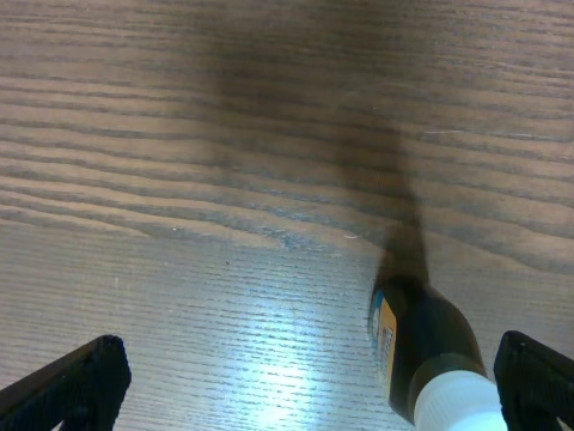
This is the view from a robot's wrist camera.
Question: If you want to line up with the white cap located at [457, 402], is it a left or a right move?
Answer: right

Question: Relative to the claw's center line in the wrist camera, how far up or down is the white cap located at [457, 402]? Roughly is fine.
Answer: down: 2 centimeters

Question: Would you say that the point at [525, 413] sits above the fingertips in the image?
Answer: no

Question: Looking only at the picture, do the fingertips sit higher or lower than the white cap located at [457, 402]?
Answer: higher

